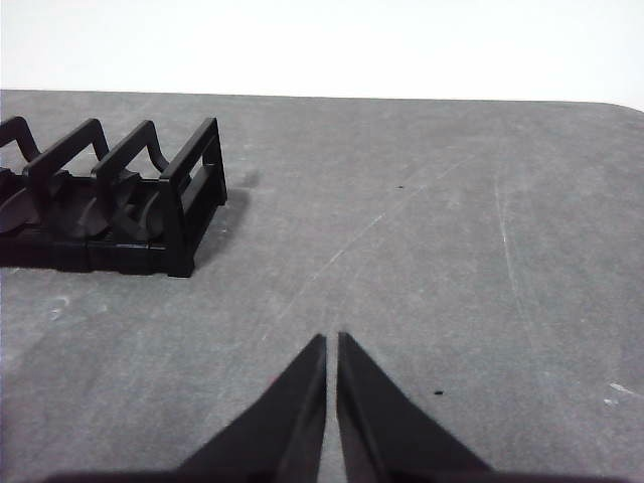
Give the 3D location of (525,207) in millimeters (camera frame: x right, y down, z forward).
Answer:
(179, -29, 416)

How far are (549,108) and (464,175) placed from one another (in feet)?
0.934

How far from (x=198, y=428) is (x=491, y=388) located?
0.156m

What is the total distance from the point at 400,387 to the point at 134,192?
0.272m

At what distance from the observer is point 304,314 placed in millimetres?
297

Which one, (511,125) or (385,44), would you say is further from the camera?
(385,44)

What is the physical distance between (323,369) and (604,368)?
22.9 cm

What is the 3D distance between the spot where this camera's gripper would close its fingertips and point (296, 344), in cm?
15.7

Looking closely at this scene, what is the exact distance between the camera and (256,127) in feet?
1.907

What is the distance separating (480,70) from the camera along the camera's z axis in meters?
0.655

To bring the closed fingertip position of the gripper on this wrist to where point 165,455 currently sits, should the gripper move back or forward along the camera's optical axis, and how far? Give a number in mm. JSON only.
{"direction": "forward", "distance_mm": 93}

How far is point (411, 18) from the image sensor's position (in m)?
0.621

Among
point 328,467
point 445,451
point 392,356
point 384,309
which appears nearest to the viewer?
point 445,451

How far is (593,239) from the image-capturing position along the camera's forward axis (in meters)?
0.374

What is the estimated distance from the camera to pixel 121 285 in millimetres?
318

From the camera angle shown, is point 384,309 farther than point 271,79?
No

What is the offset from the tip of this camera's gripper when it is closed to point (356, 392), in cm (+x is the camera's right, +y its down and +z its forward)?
(0.4, 0.0, -3.4)

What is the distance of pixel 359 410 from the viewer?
3.30 inches

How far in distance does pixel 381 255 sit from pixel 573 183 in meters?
0.238

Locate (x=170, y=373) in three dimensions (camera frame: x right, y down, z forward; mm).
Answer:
(-89, 75, 256)

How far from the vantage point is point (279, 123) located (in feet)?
1.945

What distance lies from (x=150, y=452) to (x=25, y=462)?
0.057 metres

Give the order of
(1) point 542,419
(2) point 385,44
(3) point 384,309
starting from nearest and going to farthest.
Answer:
(1) point 542,419, (3) point 384,309, (2) point 385,44

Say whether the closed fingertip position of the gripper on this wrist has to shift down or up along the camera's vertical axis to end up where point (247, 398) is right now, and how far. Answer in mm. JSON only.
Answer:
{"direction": "down", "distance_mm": 55}

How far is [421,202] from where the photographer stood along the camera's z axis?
42.1 cm

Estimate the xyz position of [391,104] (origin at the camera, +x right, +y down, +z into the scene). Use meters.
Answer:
(0.091, -0.199, 0.664)
